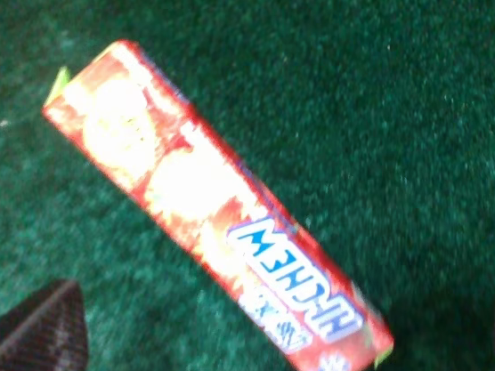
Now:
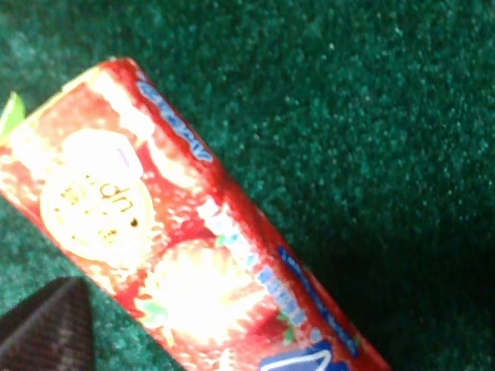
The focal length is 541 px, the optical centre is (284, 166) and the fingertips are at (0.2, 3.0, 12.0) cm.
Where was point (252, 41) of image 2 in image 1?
[209, 27]
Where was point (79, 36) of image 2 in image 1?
[101, 32]
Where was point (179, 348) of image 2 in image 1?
[174, 227]
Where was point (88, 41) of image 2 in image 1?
[106, 35]
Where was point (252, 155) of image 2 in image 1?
[216, 103]
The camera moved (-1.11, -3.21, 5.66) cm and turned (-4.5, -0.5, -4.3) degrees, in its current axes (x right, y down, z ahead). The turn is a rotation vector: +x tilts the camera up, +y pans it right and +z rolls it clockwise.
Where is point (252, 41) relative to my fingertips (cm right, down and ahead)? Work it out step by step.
In image 1: (209, 27)
Lens distortion: small
With the camera's turn undone = (209, 27) rotated by (4.5, 0.5, 4.3) degrees = (225, -24)
Parallax in y = -24 - 41 = -65 px
Pixels from centre = -24 - 166 = -190 px
Depth = (focal length * move down - pixels from centre * move ahead) / parallax = (541 * (-3.21) - (-190) * 5.66) / (-65) = (-1736.61 - (-1075.4)) / (-65) = -661.21 / (-65) = 10.2 cm
Right of the camera = (x - centre x) * depth / focal length = (252 - 284) * 10.2 / 541 = -0.6 cm
Down from the camera = (y - centre y) * depth / focal length = (41 - 166) * 10.2 / 541 = -2.4 cm
From the fingertips = (right, down, depth) - fingertips = (-0.6, -2.4, 10.2) - (0.2, 3.0, 12.0) = (-0.8, -5.4, -1.8) cm
Between the fingers? no
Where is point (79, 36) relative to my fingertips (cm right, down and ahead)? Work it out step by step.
In image 1: (101, 32)
Lens distortion: small
With the camera's turn undone = (101, 32) rotated by (4.5, 0.5, 4.3) degrees = (114, -27)
Parallax in y = -27 - 36 = -63 px
Pixels from centre = -27 - 166 = -193 px
Depth = (focal length * move down - pixels from centre * move ahead) / parallax = (541 * (-3.21) - (-193) * 5.66) / (-63) = (-1736.61 - (-1092.38)) / (-63) = -644.23 / (-63) = 10.2 cm
Right of the camera = (x - centre x) * depth / focal length = (79 - 284) * 10.2 / 541 = -3.9 cm
Down from the camera = (y - centre y) * depth / focal length = (36 - 166) * 10.2 / 541 = -2.5 cm
From the fingertips = (right, down, depth) - fingertips = (-3.9, -2.5, 10.2) - (0.2, 3.0, 12.0) = (-4.1, -5.5, -1.8) cm
Between the fingers? no
